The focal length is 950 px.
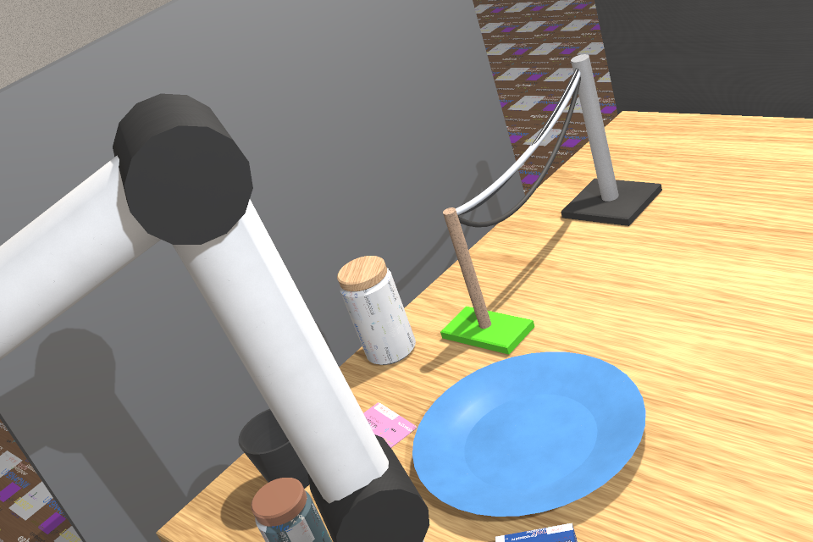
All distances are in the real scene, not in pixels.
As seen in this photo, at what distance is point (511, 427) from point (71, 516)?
0.706 m

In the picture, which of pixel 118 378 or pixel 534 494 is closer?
pixel 534 494

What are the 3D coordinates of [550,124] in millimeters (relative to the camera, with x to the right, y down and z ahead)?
(200, -205, 1329)

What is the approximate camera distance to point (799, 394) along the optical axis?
1028mm

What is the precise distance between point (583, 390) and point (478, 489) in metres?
0.183

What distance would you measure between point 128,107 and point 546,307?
66.3 cm

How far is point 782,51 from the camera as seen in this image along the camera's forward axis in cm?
149.4

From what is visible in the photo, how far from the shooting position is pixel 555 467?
3.412 ft

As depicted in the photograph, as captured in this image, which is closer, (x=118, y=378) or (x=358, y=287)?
(x=358, y=287)

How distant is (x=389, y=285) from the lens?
1.254 meters

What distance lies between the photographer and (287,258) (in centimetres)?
163.2

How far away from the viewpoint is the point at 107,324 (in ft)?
4.606

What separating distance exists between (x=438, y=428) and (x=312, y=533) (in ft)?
0.720

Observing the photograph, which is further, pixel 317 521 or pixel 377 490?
pixel 317 521

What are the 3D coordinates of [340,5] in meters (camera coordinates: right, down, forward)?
(-0.114, -0.454, 1.632)

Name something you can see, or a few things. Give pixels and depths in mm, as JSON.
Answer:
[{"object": "plate", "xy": [528, 434], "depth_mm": 1097}, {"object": "card", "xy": [388, 424], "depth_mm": 1193}]

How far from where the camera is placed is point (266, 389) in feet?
2.376

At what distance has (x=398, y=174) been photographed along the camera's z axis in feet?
5.892
